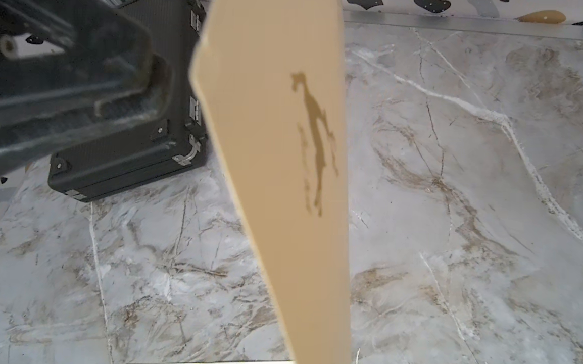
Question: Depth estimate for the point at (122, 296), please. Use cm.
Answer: About 46.0 centimeters from the camera.

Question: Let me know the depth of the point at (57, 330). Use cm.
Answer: About 47.8 centimeters from the camera.

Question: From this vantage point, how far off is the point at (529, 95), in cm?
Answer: The point at (529, 95) sits about 35.7 centimeters away.

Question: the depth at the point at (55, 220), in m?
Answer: 0.565 meters or so.

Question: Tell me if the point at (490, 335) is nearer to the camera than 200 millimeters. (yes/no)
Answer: no

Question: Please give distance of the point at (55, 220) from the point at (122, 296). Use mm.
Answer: roughly 190 millimeters

